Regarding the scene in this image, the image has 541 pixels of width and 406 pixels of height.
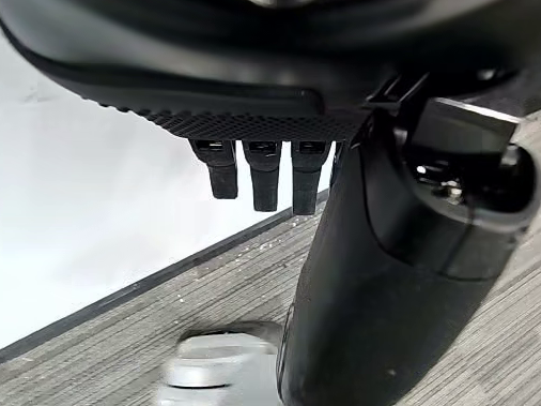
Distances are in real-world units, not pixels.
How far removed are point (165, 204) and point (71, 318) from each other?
0.779 feet

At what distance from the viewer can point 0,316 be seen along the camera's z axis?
344mm

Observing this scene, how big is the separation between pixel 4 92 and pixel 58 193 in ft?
0.282

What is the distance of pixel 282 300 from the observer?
0.496m

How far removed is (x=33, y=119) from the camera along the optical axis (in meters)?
0.208

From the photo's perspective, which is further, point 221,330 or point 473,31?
point 221,330

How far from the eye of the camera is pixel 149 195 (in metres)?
0.301

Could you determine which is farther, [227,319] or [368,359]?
[227,319]

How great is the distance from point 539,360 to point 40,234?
2.472 feet

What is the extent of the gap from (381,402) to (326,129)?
7.6 centimetres

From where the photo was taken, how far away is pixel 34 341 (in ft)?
1.436

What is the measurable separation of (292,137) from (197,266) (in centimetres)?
43.2

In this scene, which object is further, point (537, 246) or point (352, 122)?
point (537, 246)

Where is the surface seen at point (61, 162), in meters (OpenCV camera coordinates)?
(-0.146, -0.029, 0.237)

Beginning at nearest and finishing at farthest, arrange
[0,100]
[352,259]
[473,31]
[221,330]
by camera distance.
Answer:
[473,31] → [352,259] → [0,100] → [221,330]

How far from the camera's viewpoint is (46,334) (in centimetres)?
43.8

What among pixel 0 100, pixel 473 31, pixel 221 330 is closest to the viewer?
pixel 473 31

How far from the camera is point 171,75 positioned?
51 millimetres

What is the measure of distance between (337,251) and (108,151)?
226mm

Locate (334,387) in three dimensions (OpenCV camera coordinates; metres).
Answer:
(0.017, 0.049, 0.087)

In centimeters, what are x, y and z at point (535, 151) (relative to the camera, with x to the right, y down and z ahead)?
(50.6, -9.8, 58.4)

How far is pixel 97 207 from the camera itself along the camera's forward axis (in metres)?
0.284

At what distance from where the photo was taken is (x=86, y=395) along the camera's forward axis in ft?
1.494
